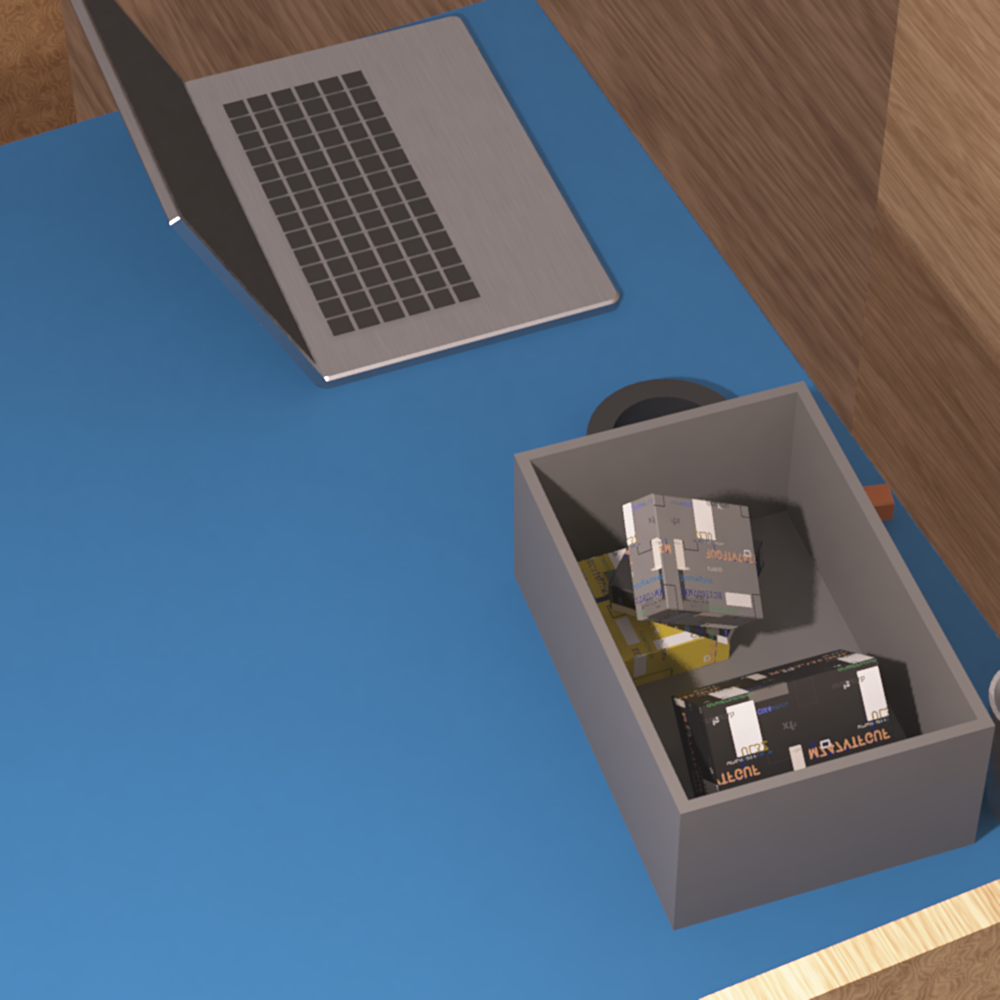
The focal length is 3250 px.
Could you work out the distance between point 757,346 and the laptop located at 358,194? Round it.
1 ft
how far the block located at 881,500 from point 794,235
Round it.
5 ft
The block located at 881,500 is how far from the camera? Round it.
7 ft
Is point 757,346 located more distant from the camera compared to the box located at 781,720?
yes
